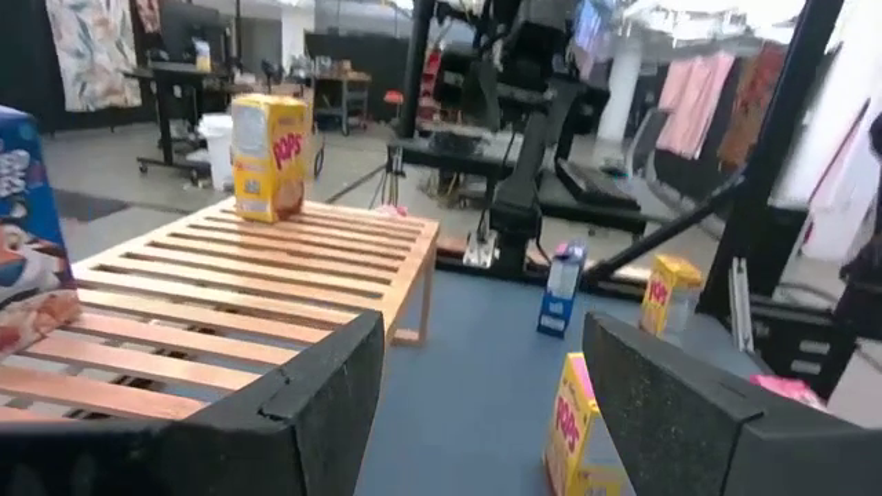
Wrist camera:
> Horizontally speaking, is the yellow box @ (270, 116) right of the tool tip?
nope
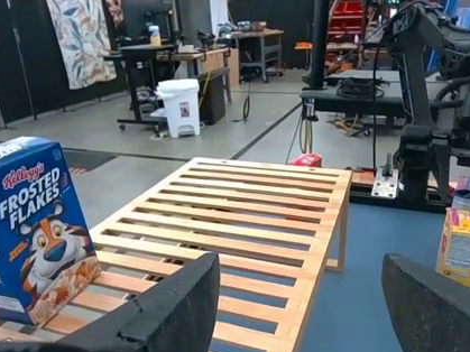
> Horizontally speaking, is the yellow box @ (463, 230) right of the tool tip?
yep
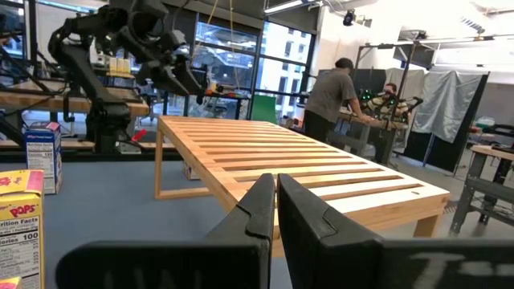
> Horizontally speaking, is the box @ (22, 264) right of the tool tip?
nope
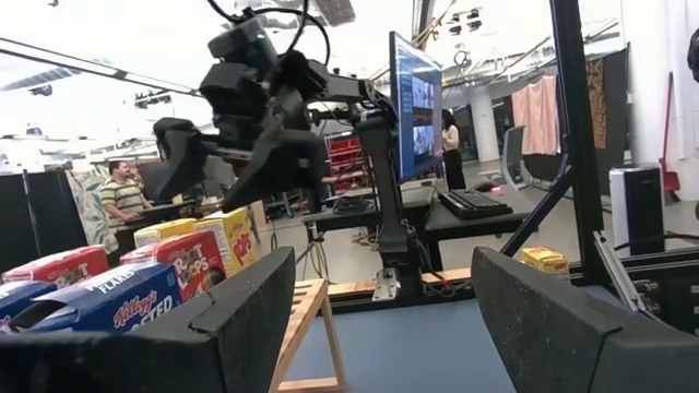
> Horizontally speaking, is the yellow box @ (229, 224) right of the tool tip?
nope
